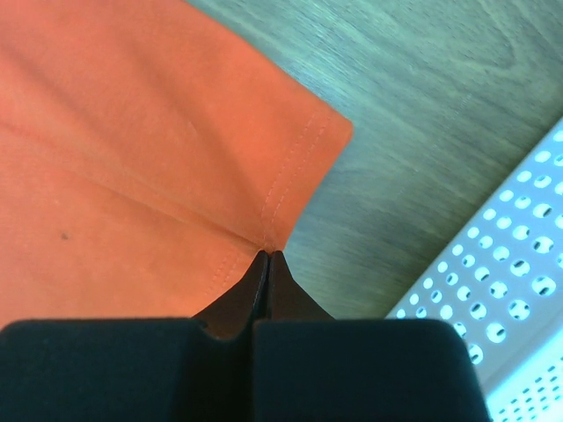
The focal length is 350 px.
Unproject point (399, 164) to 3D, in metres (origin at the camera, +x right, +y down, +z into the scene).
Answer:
(0.056, -0.023, 0.166)

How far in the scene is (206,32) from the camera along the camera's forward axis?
0.425ft

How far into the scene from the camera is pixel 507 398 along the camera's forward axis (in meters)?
0.109

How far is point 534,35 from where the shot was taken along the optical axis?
0.150 meters

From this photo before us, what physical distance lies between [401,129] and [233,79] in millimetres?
79

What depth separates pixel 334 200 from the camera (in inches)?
6.67

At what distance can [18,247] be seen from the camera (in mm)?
155

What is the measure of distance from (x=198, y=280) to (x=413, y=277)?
0.388 feet

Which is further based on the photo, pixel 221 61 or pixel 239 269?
pixel 239 269

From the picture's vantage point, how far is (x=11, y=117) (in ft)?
0.433

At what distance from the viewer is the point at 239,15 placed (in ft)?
0.435

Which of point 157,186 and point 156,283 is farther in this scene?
point 156,283

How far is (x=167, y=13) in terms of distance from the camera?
0.413ft

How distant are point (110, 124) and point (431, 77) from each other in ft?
0.449

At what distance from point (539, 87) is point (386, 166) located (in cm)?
7.9

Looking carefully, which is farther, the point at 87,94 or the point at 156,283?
the point at 156,283

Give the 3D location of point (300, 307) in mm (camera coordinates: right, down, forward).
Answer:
(4, 23, 86)
